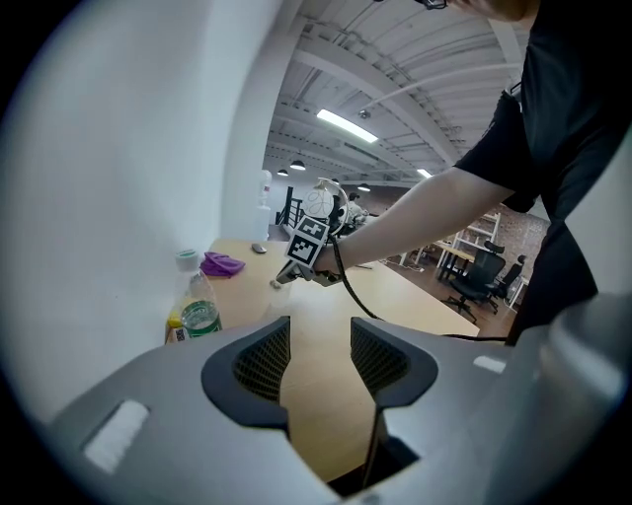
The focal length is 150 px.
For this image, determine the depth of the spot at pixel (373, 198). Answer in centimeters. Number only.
525.0

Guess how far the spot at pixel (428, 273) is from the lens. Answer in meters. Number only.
3.177

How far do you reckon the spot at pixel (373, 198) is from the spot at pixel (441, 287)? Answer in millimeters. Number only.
3855

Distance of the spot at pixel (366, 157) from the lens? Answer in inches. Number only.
159.3

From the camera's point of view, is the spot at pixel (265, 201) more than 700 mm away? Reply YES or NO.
YES

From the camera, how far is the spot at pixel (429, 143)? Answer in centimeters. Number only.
203.6

